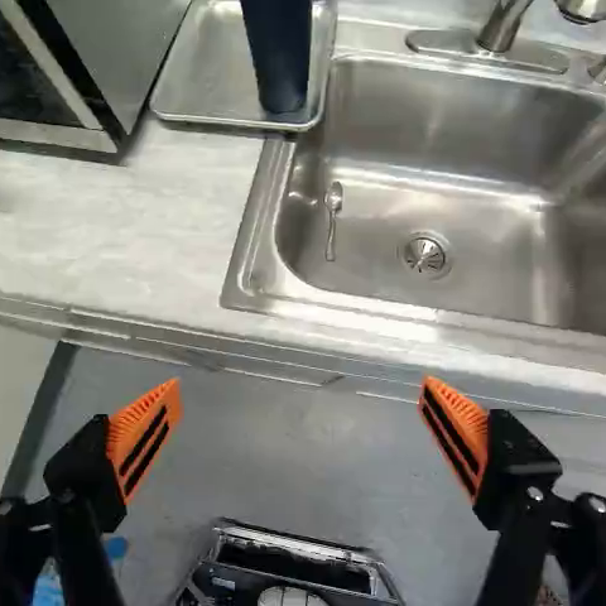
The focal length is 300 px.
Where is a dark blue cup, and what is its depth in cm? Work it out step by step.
Location: (277, 56)
Edge pixels: (253, 57), (308, 57)
Span in the image = 308 - 253 = 55 px
Physical span ≈ 6.6 cm
Distance = focal length · physical span / span in the image = 300 · 6.6 / 55 = 36.0 cm
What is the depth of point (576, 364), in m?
0.34
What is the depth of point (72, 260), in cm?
38.1
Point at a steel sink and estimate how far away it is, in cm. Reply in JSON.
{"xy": [423, 166], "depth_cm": 61.3}
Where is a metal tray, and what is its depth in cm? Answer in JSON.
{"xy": [201, 82], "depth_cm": 43.0}
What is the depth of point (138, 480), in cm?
13.7
